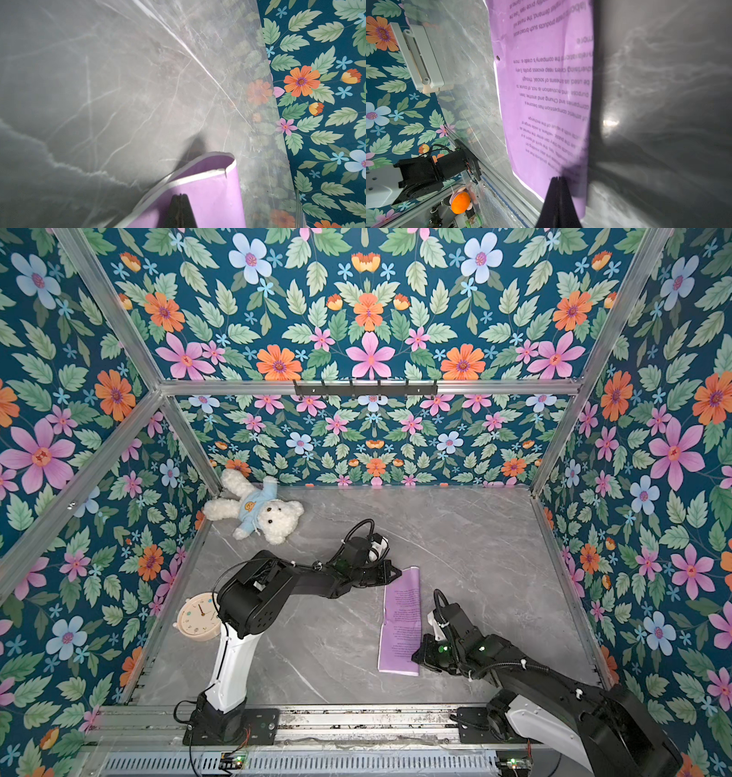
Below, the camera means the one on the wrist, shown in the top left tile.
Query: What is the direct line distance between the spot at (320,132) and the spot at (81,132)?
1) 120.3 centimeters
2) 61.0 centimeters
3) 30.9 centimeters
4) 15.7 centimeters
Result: 2) 61.0 centimeters
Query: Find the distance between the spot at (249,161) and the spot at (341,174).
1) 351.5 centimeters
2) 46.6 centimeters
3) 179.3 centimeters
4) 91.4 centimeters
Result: 2) 46.6 centimeters
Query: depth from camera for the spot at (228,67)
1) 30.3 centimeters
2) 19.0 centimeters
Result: 2) 19.0 centimeters
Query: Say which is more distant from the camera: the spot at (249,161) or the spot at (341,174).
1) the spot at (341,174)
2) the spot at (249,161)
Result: 1) the spot at (341,174)
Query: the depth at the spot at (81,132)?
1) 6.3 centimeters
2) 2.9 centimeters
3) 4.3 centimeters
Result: 1) 6.3 centimeters
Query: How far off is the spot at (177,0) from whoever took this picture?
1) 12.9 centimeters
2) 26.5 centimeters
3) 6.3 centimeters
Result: 1) 12.9 centimeters
